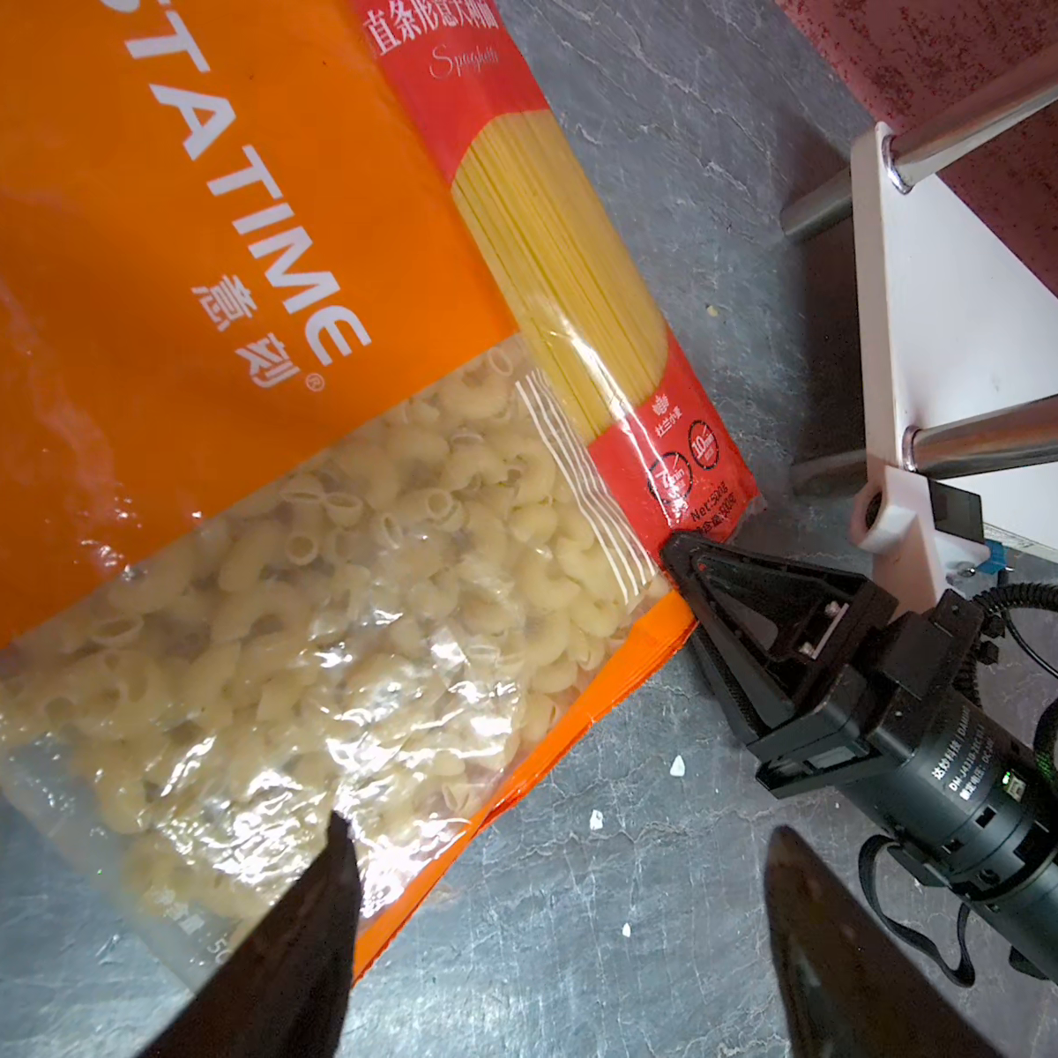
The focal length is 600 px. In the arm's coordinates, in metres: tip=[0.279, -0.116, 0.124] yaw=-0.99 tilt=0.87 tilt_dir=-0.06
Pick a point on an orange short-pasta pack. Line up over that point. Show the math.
Orange short-pasta pack: at (226, 435)
Going straight down, the gripper lands at: (375, 777)
Error right in the picture ~ -0.044 m
Error up in the picture ~ 0.080 m
Picture right, in the arm's axes = (cos(yaw), sin(yaw)) = (cos(-0.99), sin(-0.99)) = (0.549, -0.836)
Picture up, in the arm's axes = (-sin(yaw), cos(yaw)) = (0.836, 0.549)
Move = error right * picture right + error up * picture up = -0.044 * (0.549, -0.836) + 0.080 * (0.836, 0.549) = (0.043, 0.081) m
New position = tip + move = (0.279, -0.116) + (0.043, 0.081) = (0.322, -0.035) m
Length of the move = sqrt(0.043**2 + 0.081**2) = 0.092 m
Lined up before moving (within 0.02 m)? 0.092 >= 0.02, so no
